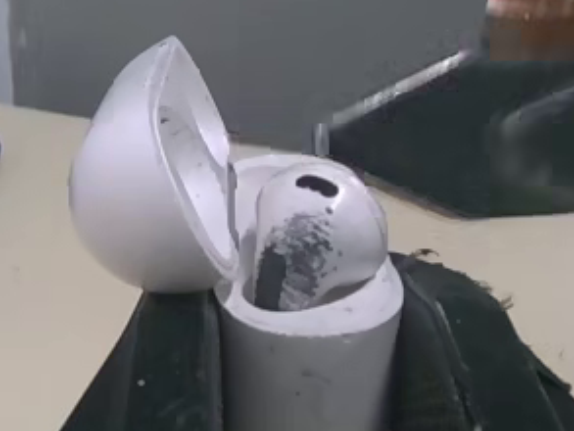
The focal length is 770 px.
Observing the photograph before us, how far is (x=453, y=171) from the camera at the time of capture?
0.11 meters

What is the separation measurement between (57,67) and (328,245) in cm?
81.7

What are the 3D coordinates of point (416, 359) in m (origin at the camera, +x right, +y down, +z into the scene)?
(0.012, 0.014, 0.075)

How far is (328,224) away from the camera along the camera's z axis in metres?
0.09

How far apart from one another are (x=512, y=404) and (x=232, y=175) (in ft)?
0.14

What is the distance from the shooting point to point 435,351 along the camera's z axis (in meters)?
0.07

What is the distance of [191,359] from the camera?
0.07 metres

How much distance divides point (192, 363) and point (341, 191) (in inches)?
1.19

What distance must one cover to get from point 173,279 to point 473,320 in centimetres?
2.9

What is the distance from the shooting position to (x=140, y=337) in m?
0.07

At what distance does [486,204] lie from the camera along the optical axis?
111 millimetres

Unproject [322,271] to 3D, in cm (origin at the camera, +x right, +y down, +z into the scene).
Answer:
(0.4, 0.6, 8.3)

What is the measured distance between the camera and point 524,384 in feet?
0.22

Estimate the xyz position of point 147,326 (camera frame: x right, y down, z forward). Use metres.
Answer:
(-0.014, 0.011, 0.075)

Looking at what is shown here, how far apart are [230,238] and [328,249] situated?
0.036 feet

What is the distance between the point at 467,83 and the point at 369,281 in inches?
1.52

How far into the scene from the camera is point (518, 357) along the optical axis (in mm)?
70

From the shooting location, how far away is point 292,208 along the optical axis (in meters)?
0.09
